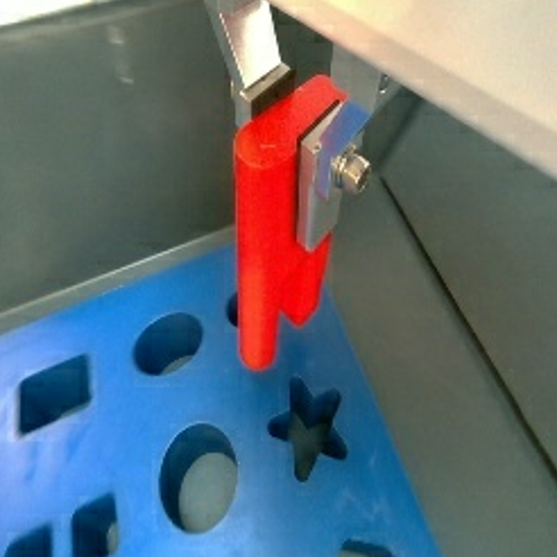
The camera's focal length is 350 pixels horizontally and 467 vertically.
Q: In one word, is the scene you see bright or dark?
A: Bright
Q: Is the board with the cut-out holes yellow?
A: No, it's blue.
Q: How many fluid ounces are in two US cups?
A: There are 16 US fluid ounces in two US cups.
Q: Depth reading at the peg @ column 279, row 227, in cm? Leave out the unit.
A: 13
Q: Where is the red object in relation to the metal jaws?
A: The red object is held between the metal jaws.
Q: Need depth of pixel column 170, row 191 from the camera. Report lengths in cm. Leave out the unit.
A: 30
